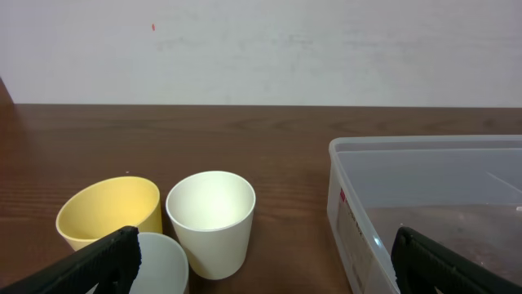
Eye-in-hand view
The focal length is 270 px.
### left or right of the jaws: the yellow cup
left

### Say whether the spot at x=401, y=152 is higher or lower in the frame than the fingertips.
higher

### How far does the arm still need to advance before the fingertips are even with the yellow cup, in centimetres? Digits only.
13.7

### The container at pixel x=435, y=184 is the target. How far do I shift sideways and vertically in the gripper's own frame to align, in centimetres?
21.7 right / 11.5 down

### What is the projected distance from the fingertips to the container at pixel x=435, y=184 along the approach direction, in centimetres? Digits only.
20.5

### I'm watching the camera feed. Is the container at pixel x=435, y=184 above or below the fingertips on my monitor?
above

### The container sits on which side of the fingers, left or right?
right

